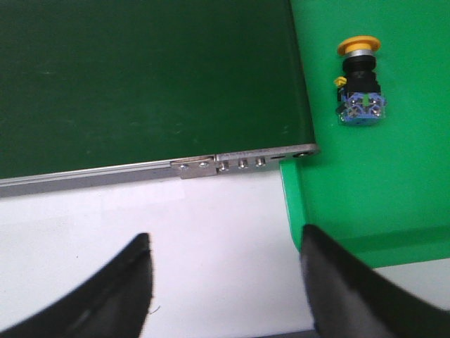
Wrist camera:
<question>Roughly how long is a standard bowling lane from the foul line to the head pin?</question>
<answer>It is about 18 metres, or 60 feet, long.</answer>
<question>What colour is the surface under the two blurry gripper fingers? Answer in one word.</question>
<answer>White</answer>
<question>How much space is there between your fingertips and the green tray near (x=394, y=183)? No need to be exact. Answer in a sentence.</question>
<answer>The green tray near (x=394, y=183) sits 10 inches from the gripper's fingertips.</answer>
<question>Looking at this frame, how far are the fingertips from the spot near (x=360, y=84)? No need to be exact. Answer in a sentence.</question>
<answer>The gap from the gripper tips to the spot near (x=360, y=84) is around 10 inches.</answer>
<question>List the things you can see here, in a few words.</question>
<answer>Dark green panel, metal bracket, green tray, small orange-topped part, gripper fingers</answer>
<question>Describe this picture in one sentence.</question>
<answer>A gripper's two dark, blurry fingers are over a white surface, with a dark green panel with a metal edge and a bright green tray holding a small orange-topped part beyond them.</answer>
